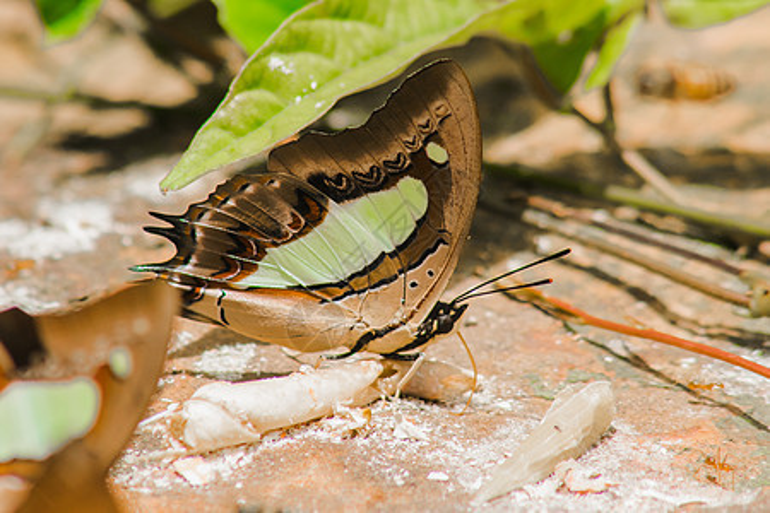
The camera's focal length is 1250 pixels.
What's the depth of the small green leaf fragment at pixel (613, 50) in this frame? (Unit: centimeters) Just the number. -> 24.1
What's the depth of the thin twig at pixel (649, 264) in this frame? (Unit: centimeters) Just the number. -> 22.5
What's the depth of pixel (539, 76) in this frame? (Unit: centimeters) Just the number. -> 25.4
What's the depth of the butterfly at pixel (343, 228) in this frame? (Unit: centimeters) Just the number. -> 19.0
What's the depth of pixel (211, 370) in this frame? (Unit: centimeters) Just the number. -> 19.9
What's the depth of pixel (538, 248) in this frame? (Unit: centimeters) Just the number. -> 24.2
